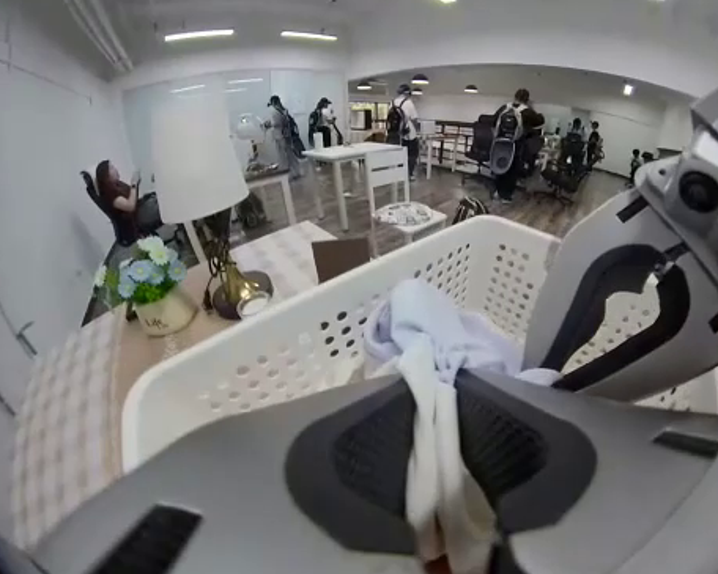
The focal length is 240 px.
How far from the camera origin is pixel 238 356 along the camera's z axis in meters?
0.169

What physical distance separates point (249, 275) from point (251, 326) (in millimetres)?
412

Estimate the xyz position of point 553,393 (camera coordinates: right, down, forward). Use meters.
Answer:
(0.064, 0.041, 0.062)

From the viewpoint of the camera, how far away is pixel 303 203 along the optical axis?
10.045ft

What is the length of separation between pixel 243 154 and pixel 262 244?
1276mm

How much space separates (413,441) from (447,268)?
19.4 centimetres

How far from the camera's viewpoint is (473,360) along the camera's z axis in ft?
0.358

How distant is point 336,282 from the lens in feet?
0.620

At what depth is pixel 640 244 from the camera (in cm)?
5.3

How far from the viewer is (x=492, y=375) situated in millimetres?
92

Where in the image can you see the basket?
[249, 368]

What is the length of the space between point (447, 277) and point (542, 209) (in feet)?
10.368

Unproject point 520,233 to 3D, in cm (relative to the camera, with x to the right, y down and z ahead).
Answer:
(17.0, -5.5, 20.9)

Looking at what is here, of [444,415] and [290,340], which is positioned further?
[290,340]

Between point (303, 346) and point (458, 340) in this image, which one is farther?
point (303, 346)

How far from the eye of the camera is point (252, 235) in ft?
8.373

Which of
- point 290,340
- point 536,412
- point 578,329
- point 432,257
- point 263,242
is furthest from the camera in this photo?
point 263,242

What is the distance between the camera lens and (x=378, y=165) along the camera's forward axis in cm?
147.5

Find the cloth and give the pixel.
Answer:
(430, 338)
